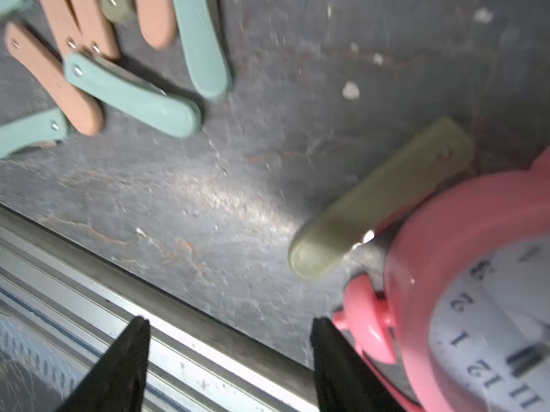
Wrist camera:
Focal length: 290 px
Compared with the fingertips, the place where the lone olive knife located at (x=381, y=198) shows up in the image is higher.
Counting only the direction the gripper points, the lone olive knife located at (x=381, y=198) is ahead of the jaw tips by 2.3 inches.
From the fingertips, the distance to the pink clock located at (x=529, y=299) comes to 4.1 inches.
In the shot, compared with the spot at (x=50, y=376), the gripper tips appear higher.
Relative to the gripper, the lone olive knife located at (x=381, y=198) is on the right.
